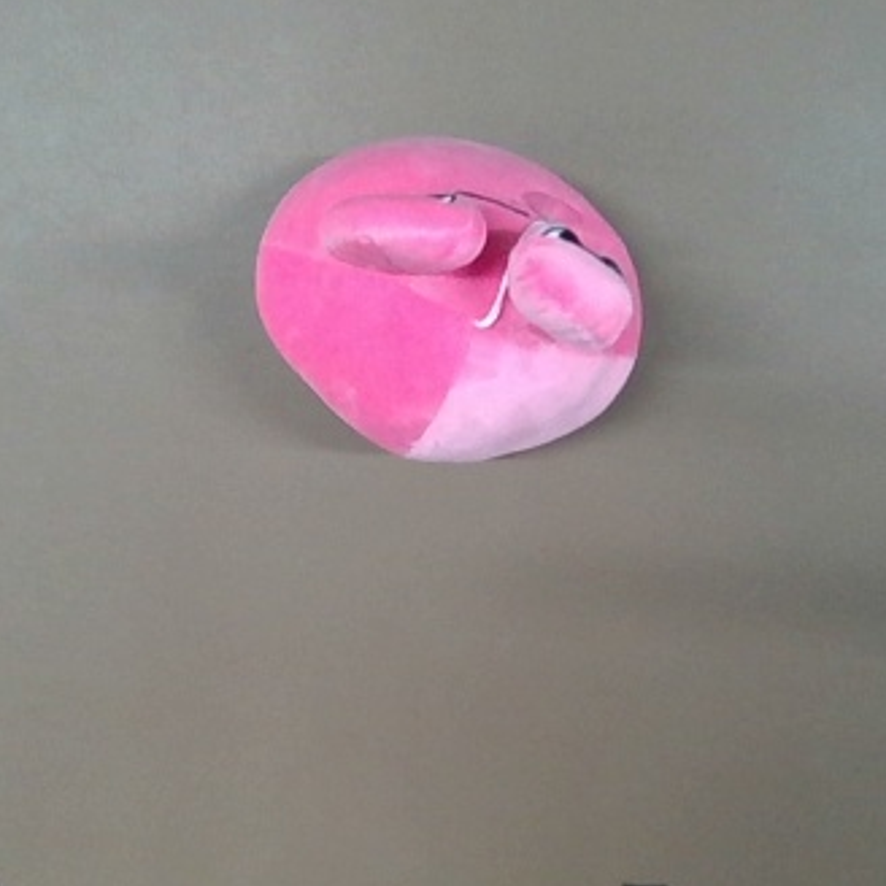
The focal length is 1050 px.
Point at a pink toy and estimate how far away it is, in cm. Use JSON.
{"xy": [449, 303], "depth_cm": 43.1}
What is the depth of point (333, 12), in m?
0.543
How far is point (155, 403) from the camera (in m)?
0.604
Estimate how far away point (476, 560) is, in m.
0.614
